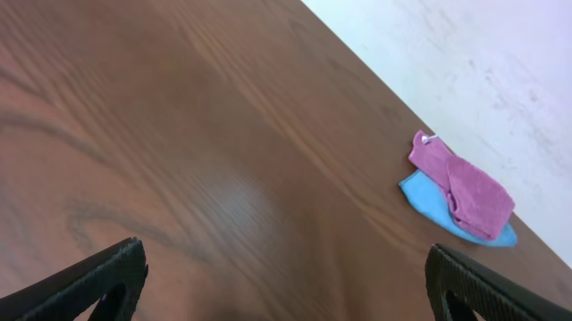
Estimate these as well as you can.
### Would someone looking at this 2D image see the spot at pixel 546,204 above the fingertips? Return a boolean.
True

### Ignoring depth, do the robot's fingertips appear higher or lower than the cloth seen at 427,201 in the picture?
Lower

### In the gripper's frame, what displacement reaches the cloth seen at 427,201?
Right 21.8cm, down 17.0cm, forward 30.4cm

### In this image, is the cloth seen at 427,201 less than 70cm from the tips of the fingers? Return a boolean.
True

